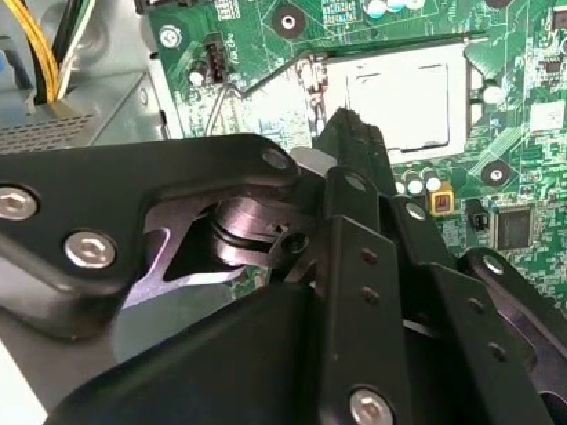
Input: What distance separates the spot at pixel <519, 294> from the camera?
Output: 4.4 inches
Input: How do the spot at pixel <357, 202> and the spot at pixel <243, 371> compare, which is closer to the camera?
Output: the spot at pixel <243, 371>
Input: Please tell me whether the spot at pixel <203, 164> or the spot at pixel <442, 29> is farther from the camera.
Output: the spot at pixel <442, 29>
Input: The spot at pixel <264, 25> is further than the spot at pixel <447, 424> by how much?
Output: 4.6 inches
